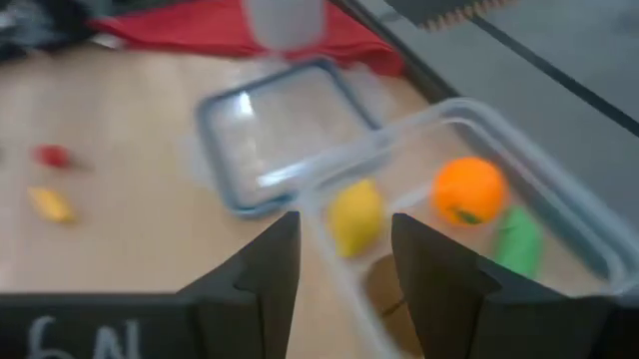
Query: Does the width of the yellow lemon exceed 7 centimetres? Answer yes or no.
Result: No
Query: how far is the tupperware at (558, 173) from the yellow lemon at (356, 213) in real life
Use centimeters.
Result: 14.0
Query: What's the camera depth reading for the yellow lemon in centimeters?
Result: 24.5
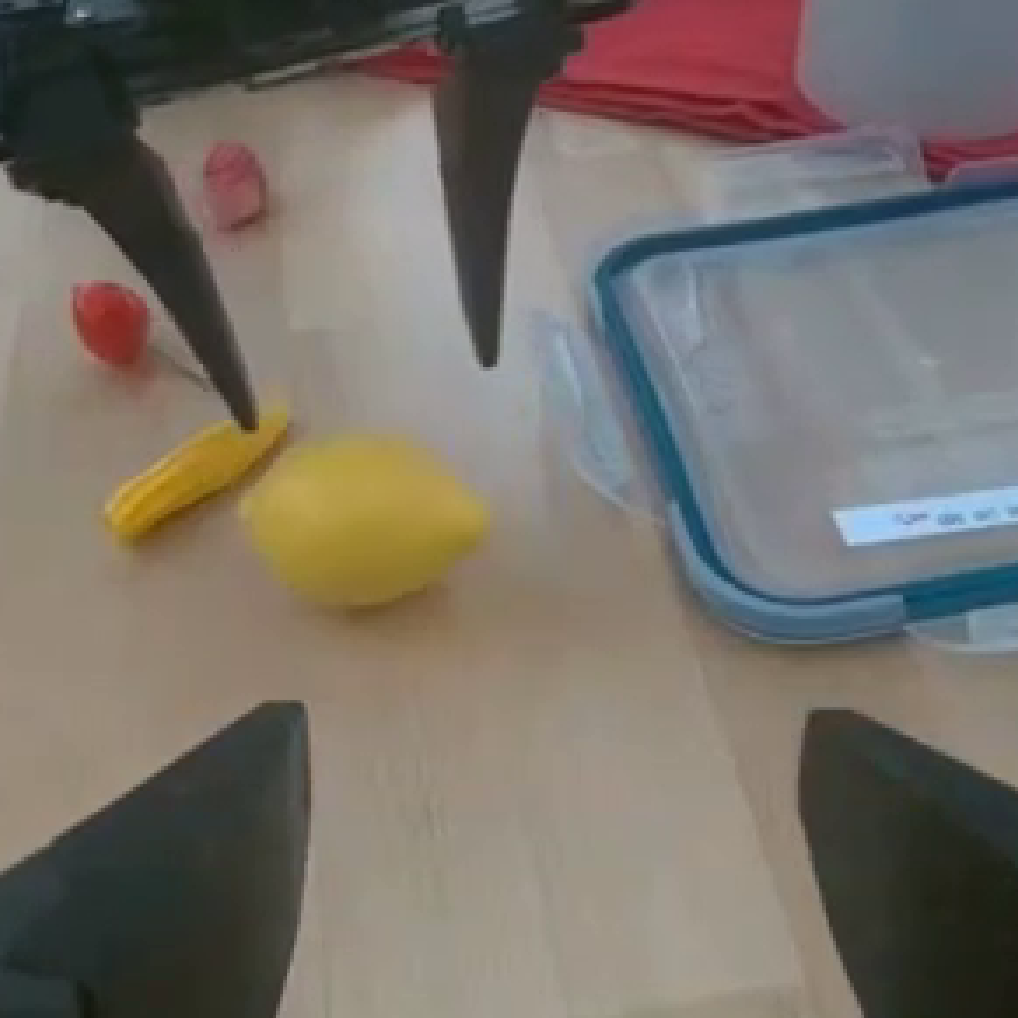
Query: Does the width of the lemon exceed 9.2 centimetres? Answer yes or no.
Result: No
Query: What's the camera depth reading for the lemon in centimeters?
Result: 27.2
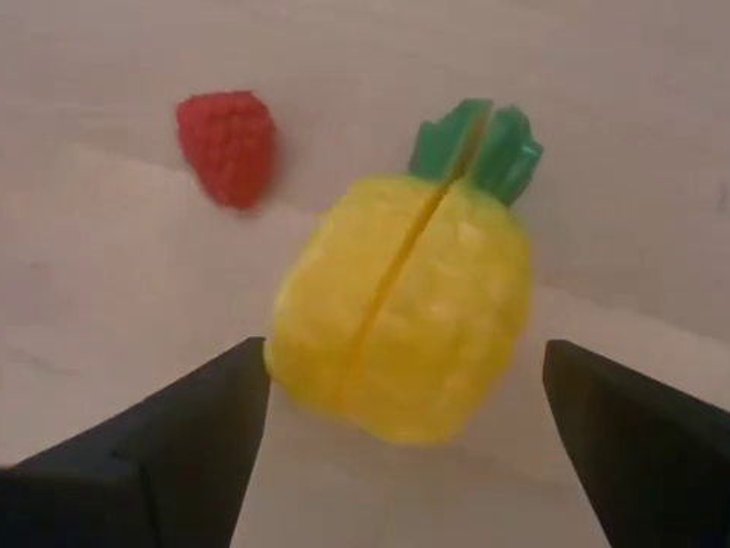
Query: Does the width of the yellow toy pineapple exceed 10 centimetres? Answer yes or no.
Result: No
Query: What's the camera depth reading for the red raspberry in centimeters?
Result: 11.6
